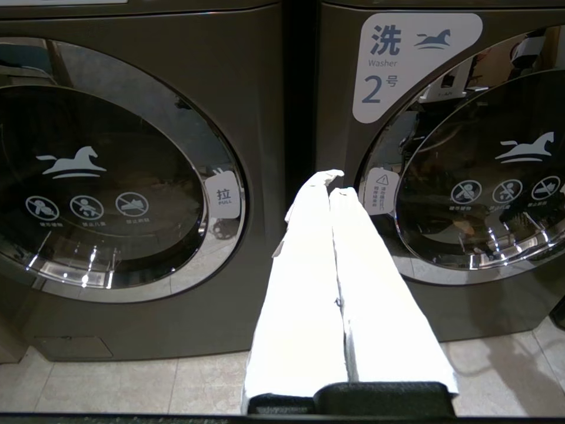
Estimate the true distance between the surface at [549, 399] and the surface at [459, 179].
Answer: 0.713 meters
Please tell me the depth of the surface at [53, 236] as seen from the camera.
Answer: 0.718 meters
Tell me how much more distant the surface at [549, 399] is than the surface at [536, 119].
Answer: 0.362 meters
Please tell me the depth of the surface at [459, 179] as seen from the camera.
Answer: 0.670 meters
Range to the surface at [408, 234]?
Answer: 0.750 meters
Say the depth of the surface at [471, 248].
Answer: 0.800 meters
The surface at [53, 236] and the surface at [445, 148]: distance?
Answer: 0.713 meters
